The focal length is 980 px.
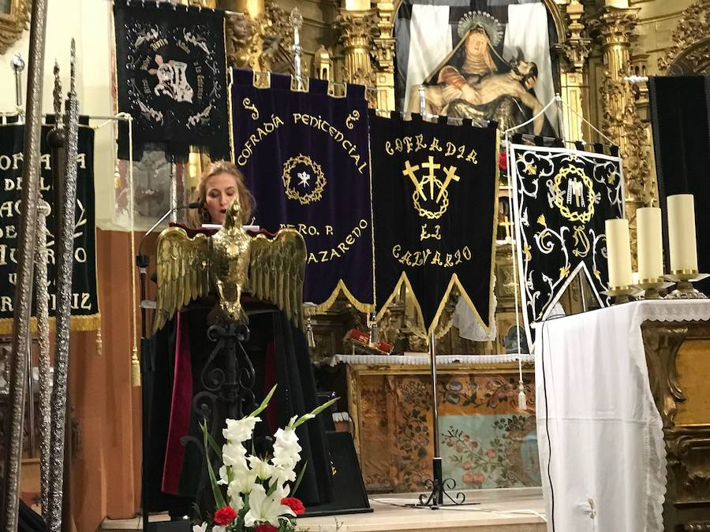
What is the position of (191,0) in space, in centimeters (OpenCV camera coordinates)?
(-101, -164, 607)

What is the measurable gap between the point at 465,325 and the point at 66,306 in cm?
542

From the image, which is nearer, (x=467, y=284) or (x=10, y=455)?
(x=10, y=455)

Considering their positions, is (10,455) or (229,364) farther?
(229,364)

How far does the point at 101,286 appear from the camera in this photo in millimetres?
5039

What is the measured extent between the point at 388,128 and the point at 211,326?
2.90m

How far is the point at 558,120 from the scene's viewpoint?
8.75 m

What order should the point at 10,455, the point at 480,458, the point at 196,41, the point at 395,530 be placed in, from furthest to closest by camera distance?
the point at 480,458 > the point at 196,41 > the point at 395,530 > the point at 10,455

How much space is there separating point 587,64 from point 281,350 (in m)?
6.35

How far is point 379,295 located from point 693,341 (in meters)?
2.41

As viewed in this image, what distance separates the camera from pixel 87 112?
5.11 metres

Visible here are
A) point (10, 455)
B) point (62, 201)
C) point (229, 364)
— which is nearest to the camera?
point (10, 455)

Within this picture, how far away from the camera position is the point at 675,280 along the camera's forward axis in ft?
11.3

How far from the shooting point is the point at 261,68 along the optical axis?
715 cm

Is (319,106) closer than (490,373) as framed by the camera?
Yes

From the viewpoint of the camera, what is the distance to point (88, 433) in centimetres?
488

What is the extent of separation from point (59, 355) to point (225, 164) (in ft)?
7.92

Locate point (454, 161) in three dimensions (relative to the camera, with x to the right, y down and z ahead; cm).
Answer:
(58, -61, 572)

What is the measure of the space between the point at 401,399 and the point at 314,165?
179cm

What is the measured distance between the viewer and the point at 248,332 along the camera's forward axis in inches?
118

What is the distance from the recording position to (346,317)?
299 inches

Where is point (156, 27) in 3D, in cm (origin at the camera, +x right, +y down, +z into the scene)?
(-100, -120, 495)

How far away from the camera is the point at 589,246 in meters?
5.82
